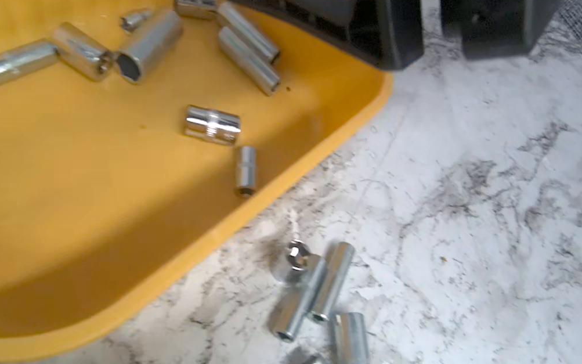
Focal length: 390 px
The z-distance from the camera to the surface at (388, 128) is 29.1 cm.
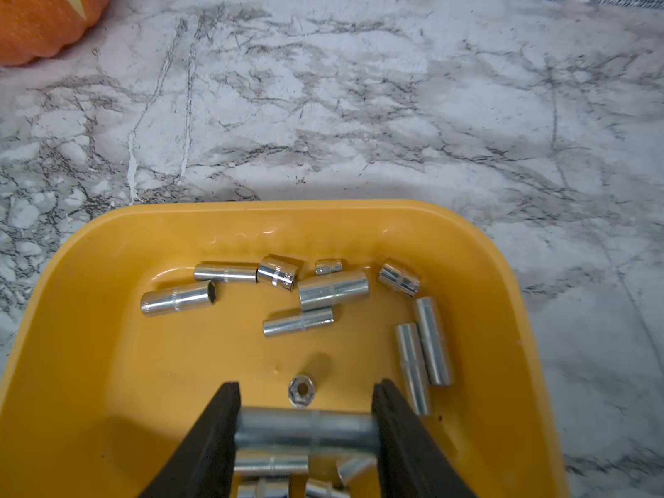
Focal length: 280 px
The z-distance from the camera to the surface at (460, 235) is 15.2 cm.
